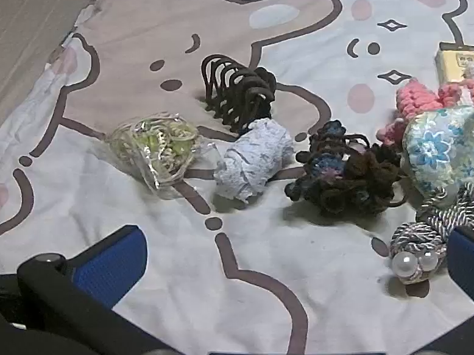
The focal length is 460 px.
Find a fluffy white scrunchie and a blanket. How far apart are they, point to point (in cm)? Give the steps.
Fluffy white scrunchie: at (244, 170), depth: about 36.3 cm
Blanket: at (258, 277), depth: about 33.2 cm
Gap across the image: about 8.0 cm
Depth gap = 36.3 - 33.2 = 3.1 cm
Straight-line distance = sqrt(gap across the image^2 + depth gap^2) = sqrt(8.0^2 + 3.1^2) = 8.6 cm
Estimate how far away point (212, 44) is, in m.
0.555
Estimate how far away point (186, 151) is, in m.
0.399
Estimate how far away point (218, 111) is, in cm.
46.7
